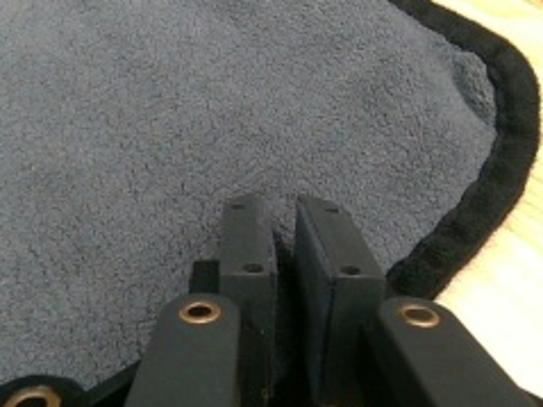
Q: I want the one farther from the camera, the spot at pixel 494,244 or the spot at pixel 80,312.
A: the spot at pixel 494,244
Q: The spot at pixel 205,214 and the spot at pixel 301,103: which is further from the camera?
A: the spot at pixel 301,103
Q: I need to know: is the cloth at 44,119 over 3 inches from the camera? (yes/no)
A: yes
Q: Please tell me the depth of the spot at pixel 525,198 as seen from the camera.
A: approx. 5.2 inches
